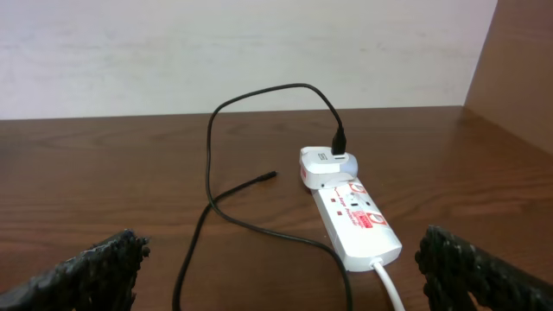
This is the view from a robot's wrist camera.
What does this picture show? A white power strip with a plug adapter and a black cable lies on a dark brown wooden table in front of a pale wall, with dark gripper fingers at the lower edges.
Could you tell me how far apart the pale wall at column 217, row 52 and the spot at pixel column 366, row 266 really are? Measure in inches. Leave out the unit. 17.3
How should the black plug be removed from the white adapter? Grip the plug, not the cord.
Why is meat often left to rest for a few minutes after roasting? Resting helps the meat keep its juices when it is cut.
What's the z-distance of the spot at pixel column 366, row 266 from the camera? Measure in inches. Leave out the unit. 10.5
